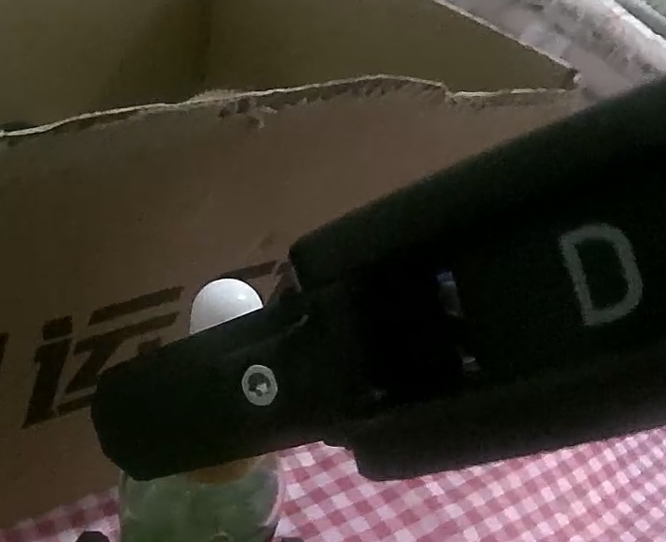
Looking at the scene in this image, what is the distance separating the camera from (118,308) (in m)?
0.13

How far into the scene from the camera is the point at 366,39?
0.846 feet

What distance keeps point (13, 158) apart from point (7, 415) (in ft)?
0.19

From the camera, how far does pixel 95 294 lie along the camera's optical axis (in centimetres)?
12.2

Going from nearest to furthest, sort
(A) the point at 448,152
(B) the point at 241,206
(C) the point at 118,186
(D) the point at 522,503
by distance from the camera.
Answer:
(C) the point at 118,186
(B) the point at 241,206
(A) the point at 448,152
(D) the point at 522,503

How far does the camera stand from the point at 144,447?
82mm

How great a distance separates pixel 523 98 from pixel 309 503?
119mm

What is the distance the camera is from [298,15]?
28.5 centimetres

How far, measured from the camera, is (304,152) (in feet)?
0.44

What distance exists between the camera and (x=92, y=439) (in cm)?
14.9

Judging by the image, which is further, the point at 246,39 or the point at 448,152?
the point at 246,39

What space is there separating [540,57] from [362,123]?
0.297 feet

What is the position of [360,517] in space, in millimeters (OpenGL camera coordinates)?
(9, -66, -184)

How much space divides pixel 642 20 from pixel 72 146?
719 millimetres

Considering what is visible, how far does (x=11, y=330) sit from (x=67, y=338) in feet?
0.04

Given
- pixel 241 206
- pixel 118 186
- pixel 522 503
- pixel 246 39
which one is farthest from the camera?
pixel 246 39

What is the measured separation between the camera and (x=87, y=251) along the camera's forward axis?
0.11 m

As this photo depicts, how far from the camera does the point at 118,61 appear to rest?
0.31 meters

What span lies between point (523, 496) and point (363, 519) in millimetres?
54

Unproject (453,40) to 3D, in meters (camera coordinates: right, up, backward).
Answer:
(0.042, 0.076, -0.224)

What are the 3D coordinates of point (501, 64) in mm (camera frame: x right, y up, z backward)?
(54, 65, -211)

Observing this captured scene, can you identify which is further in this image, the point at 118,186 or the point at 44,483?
the point at 44,483

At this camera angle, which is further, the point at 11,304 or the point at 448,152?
the point at 448,152
